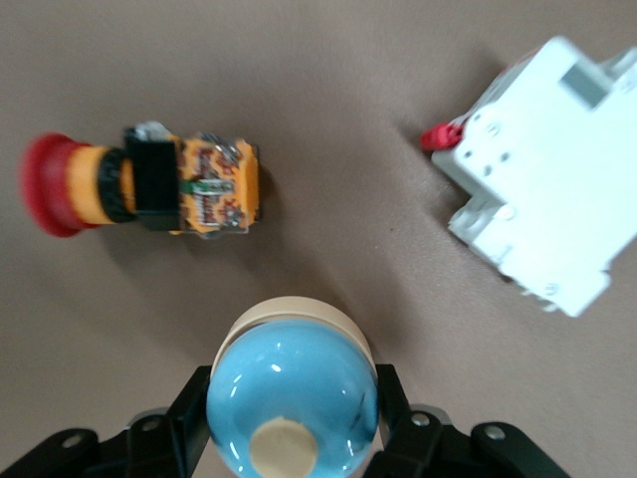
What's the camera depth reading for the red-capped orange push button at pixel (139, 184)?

5.2 inches

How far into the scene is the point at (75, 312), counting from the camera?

6.9 inches

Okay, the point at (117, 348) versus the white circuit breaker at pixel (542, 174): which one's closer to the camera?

The white circuit breaker at pixel (542, 174)

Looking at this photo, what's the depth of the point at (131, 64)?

6.0 inches

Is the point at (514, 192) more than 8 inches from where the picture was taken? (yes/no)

No

